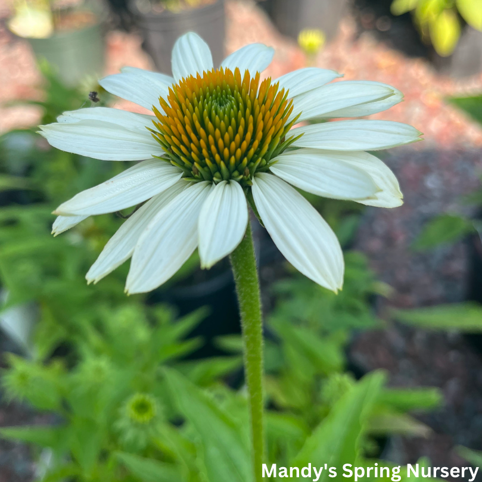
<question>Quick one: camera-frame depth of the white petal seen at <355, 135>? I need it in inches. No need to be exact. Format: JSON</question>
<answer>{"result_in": 6}</answer>
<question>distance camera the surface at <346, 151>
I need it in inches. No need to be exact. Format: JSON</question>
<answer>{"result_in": 6}</answer>
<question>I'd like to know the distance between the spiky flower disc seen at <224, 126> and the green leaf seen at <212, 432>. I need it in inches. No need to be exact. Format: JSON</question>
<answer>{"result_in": 4}</answer>
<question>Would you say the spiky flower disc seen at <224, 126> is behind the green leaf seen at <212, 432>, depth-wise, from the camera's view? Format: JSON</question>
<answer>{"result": false}</answer>
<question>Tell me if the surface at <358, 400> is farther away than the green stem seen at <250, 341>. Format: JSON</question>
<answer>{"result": true}</answer>
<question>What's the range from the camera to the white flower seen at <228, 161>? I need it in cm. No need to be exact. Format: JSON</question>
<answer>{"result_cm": 16}</answer>
